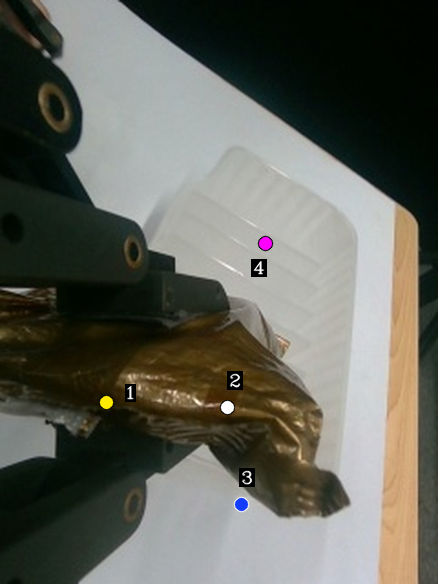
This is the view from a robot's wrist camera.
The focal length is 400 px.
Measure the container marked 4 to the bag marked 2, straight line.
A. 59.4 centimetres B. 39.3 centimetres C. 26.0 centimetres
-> C. 26.0 centimetres
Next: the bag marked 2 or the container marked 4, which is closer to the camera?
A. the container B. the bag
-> B. the bag
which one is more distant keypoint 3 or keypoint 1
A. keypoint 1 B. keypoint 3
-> B. keypoint 3
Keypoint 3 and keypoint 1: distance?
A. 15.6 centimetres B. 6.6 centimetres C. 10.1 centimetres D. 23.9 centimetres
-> D. 23.9 centimetres
